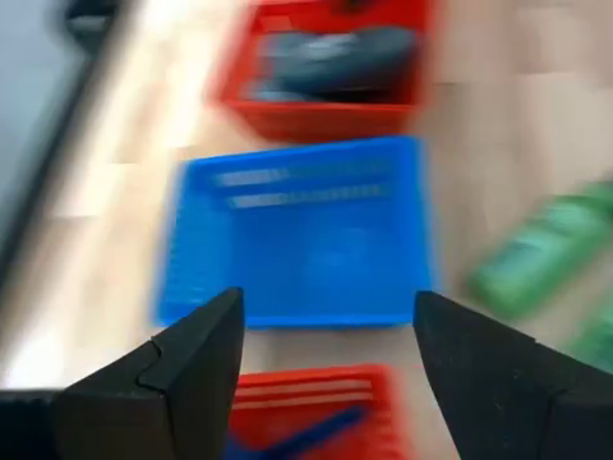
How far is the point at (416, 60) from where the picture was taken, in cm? approx. 29.7 cm
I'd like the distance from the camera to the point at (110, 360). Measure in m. approx. 0.267 m
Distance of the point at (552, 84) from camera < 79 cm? yes
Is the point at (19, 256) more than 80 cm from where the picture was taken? no
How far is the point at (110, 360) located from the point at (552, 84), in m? approx. 0.377 m
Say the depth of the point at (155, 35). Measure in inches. approx. 18.6 in
